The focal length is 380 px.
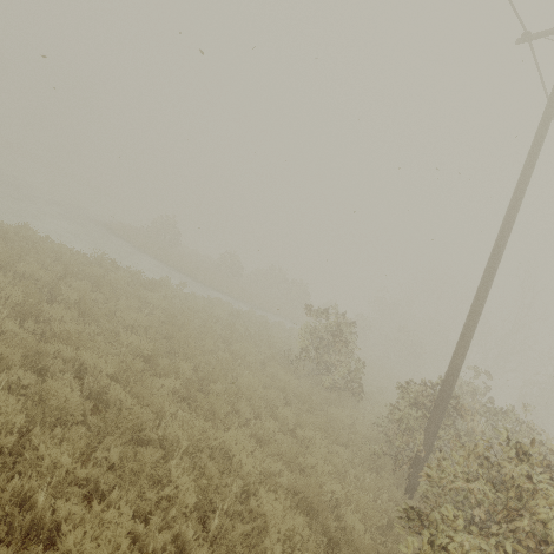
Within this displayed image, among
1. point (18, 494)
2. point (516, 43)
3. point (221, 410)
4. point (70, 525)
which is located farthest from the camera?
point (516, 43)

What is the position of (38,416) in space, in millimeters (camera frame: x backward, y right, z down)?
(-4549, -2936, 1735)

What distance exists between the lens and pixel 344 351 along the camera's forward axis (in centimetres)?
1305

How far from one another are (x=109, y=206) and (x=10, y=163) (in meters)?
11.4

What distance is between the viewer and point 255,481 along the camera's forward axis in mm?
5532

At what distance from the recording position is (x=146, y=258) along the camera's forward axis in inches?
915

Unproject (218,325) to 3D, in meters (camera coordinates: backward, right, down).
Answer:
(-14.17, -2.21, 1.90)

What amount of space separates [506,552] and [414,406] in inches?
198

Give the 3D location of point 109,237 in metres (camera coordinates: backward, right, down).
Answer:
(-23.90, -10.59, -2.39)

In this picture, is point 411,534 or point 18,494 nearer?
point 18,494

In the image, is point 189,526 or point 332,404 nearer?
point 189,526

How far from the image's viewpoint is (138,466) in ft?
14.4

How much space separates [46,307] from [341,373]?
833 centimetres

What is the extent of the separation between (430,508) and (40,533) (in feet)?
15.2

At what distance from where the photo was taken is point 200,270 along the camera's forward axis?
27.6 metres

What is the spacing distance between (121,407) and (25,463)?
6.36 feet

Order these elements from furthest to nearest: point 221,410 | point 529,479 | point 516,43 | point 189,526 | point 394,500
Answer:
point 516,43 → point 394,500 → point 221,410 → point 529,479 → point 189,526

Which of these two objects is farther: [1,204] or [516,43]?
[1,204]

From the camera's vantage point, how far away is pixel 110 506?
4046 mm

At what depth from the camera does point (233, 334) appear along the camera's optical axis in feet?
44.6

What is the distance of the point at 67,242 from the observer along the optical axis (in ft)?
57.8

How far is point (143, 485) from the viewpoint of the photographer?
426cm
